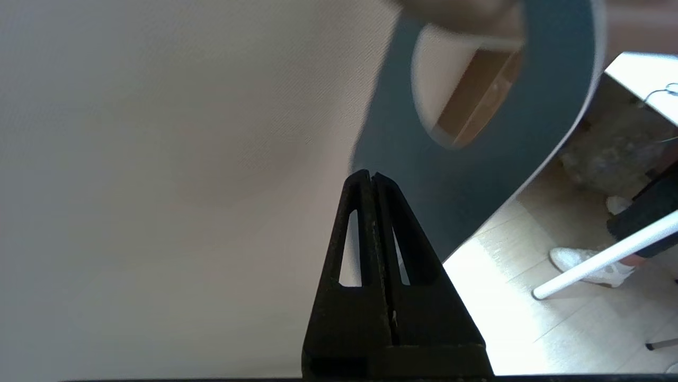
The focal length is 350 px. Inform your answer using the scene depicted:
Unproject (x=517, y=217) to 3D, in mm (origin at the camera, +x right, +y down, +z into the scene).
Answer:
(759, 80, 1476)

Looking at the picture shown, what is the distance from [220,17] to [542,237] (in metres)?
1.59

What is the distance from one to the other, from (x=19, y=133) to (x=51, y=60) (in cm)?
5.1

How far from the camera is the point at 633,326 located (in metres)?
1.28

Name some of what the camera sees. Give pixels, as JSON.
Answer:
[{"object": "sign", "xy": [476, 175]}]

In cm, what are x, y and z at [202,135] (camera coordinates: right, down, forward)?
(-7.9, -3.6, 20.0)

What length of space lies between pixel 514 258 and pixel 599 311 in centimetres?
35.1

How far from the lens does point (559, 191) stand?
162.7cm

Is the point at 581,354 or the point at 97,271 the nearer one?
the point at 97,271

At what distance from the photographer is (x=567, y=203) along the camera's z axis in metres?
1.59

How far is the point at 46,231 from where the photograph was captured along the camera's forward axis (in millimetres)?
237

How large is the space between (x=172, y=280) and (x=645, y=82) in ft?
3.34

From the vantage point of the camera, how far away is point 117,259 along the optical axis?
0.29 meters

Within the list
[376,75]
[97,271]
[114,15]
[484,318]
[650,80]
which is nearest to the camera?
[114,15]

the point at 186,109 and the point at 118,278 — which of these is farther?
the point at 118,278

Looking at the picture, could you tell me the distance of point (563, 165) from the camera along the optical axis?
5.685 ft

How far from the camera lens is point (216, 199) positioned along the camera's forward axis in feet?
0.84

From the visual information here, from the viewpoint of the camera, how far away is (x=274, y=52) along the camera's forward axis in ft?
0.55
